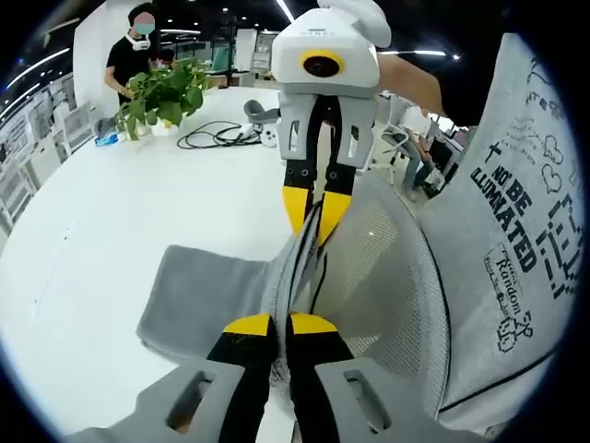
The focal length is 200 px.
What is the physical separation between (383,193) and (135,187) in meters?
0.569

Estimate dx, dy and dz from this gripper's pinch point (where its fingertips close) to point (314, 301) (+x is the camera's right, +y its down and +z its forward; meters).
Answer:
(0.048, 0.076, 0.176)

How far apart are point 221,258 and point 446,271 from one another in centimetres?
33.3

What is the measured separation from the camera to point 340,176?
14.7 centimetres

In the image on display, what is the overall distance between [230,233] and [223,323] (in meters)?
0.169

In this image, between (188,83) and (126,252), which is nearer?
(126,252)

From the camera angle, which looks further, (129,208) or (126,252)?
(129,208)

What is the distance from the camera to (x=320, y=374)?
0.164ft

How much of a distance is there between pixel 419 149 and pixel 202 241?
230.1 cm

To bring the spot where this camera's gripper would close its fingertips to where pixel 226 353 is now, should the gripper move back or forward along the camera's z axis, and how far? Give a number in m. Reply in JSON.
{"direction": "back", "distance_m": 0.061}

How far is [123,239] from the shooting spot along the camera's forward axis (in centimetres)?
29.5

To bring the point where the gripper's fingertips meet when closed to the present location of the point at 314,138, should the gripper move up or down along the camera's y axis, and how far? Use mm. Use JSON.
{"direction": "up", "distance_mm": 124}

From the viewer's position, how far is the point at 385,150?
9.136ft

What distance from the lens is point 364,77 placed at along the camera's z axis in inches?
3.82

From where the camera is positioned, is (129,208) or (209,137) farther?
(209,137)

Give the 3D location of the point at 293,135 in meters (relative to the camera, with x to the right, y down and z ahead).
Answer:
(0.005, -0.074, 0.152)

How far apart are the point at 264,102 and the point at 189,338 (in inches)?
46.63

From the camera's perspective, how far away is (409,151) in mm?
1702

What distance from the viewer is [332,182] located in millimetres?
149

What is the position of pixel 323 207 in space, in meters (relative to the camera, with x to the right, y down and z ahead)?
(0.029, -0.014, 0.155)

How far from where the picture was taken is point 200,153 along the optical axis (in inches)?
20.94

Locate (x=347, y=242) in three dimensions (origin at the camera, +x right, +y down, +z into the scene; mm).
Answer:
(101, 31, 319)

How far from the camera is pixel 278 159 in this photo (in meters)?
0.565

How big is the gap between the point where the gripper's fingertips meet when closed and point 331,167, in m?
0.105

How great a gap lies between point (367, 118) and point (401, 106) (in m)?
2.270

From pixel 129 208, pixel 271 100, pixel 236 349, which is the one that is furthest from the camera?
pixel 271 100

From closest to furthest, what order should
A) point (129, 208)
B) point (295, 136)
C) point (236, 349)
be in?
point (236, 349) < point (295, 136) < point (129, 208)
